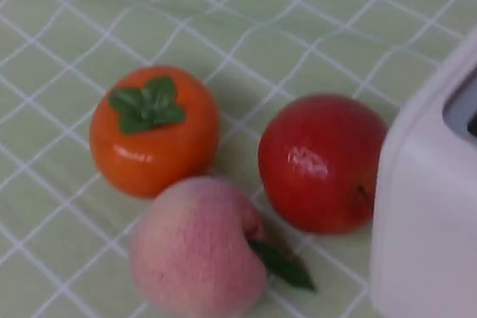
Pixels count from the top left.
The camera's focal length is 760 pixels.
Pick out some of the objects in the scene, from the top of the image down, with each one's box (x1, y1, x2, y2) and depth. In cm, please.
- orange persimmon: [89, 65, 220, 199], 47.2 cm
- red apple: [258, 94, 387, 234], 42.3 cm

